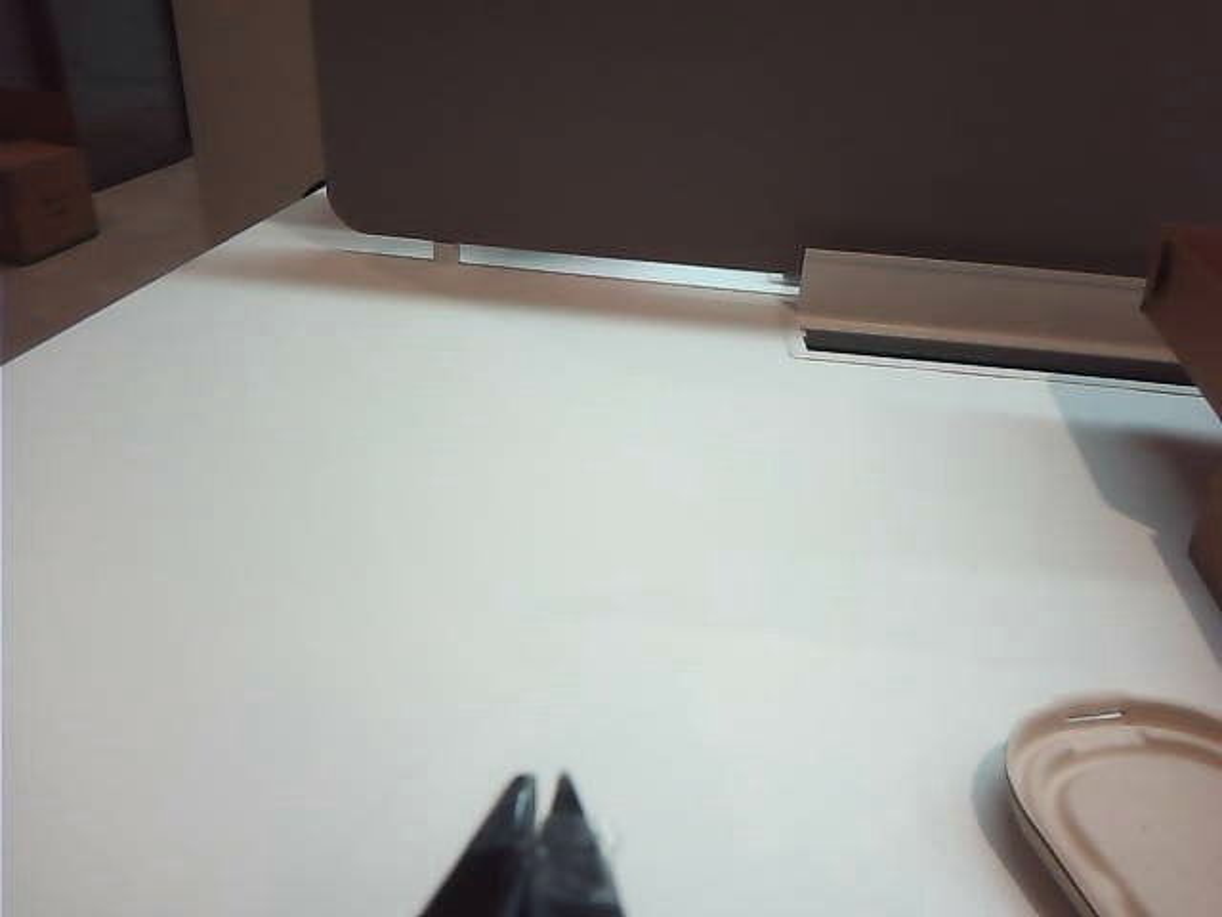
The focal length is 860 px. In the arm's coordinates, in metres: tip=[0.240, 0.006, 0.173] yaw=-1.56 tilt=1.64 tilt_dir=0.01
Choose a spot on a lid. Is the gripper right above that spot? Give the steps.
Lid: at (1127, 805)
Going straight down, the gripper lands: below the image
Gap right in the image ~ 0.183 m
Gap up in the image ~ 0.145 m
Image right, in the arm's axes = (cos(yaw), sin(yaw)) = (cos(-1.56), sin(-1.56)) = (0.011, -1.000)
Image up, in the arm's axes = (-sin(yaw), cos(yaw)) = (1.000, 0.011)
Move = gap right * image right + gap up * image up = 0.183 * (0.011, -1.000) + 0.145 * (1.000, 0.011) = (0.147, -0.181) m
New position = tip + move = (0.240, 0.006) + (0.147, -0.181) = (0.387, -0.175) m
Length of the move = sqrt(0.147**2 + (-0.181)**2) = 0.233 m
Lined up (within 0.02 m)? 0.233 >= 0.02, so no
